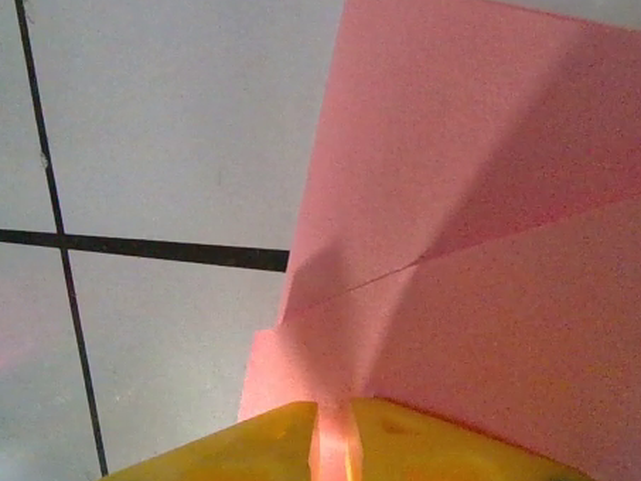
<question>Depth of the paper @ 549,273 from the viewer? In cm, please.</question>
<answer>6.6 centimetres, roughly.</answer>
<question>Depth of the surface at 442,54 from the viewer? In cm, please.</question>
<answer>6.9 centimetres, roughly.</answer>
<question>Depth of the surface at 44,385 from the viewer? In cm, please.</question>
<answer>16.8 centimetres, roughly.</answer>
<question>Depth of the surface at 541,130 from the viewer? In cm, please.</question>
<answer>6.4 centimetres, roughly.</answer>
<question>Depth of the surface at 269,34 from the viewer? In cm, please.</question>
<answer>8.7 centimetres, roughly.</answer>
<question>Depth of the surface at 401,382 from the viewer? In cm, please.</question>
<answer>8.3 centimetres, roughly.</answer>
